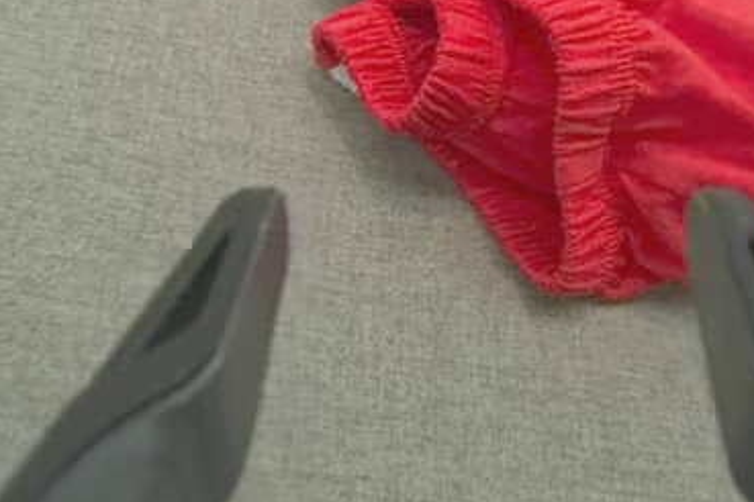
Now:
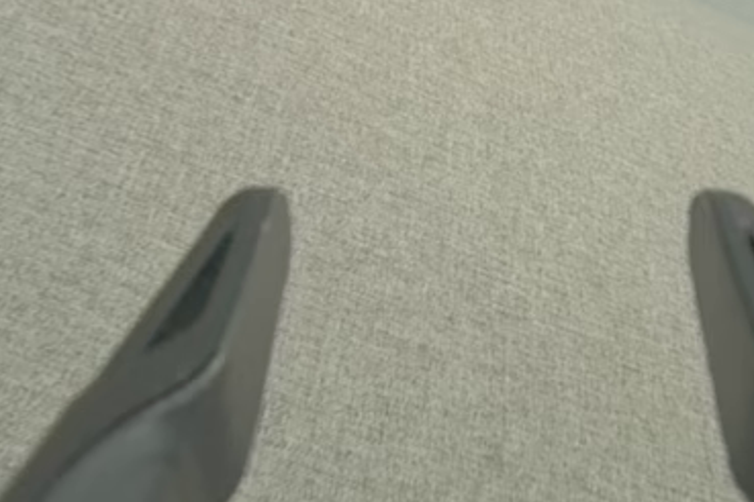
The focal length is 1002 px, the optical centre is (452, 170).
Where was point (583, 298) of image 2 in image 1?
hidden
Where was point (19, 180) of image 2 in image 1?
[17, 79]
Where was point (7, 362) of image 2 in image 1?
[35, 236]
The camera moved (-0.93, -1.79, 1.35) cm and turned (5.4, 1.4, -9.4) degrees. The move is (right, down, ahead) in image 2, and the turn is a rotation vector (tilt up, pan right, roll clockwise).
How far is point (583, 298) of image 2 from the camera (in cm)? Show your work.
Same point in image 1: hidden, so can't triangulate
Depth ≈ 25.9 cm
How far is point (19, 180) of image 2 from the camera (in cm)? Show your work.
Same point in image 1: (17, 79)
Lens distortion: small
Without the rotation = (17, 79) rotated by (-5.4, -1.4, 9.4) degrees = (4, 101)
Disparity in y = 101 − 180 = -79 px
Pixels from centre = 101 − 170 = -69 px
Depth = (focal length × move down − pixels from centre × move ahead) ÷ disparity = (1002 × (-1.79) − (-69) × 1.35) ÷ (-79) = (-1793.58 − (-93.15)) ÷ (-79) = -1700.43 ÷ (-79) = 21.5 cm
